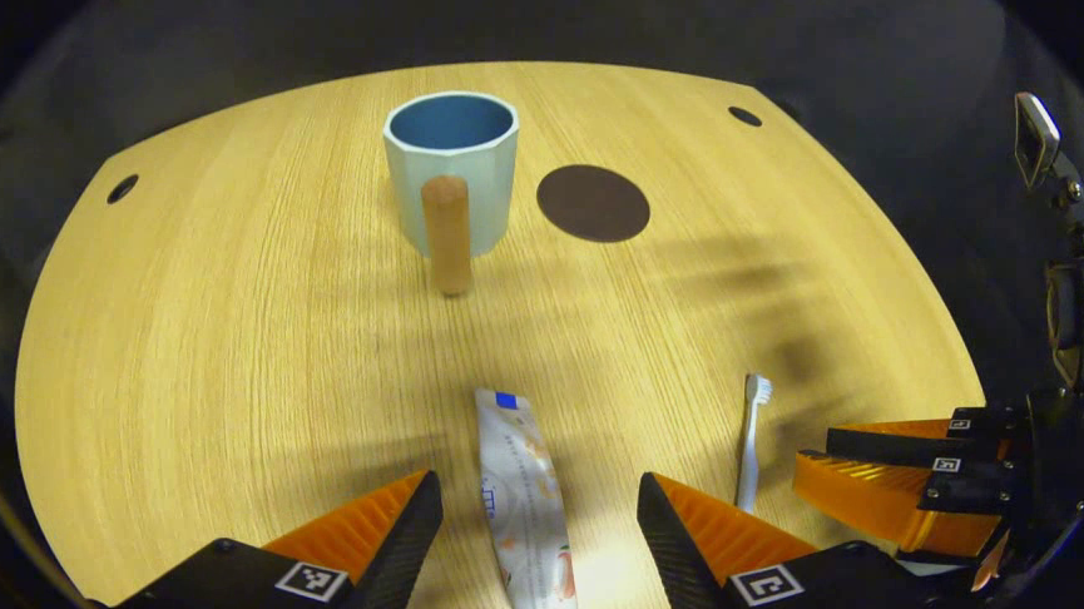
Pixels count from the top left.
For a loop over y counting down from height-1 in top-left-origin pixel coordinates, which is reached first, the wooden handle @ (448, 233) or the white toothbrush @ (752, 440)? the white toothbrush
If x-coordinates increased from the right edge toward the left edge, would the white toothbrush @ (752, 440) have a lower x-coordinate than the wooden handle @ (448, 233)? yes
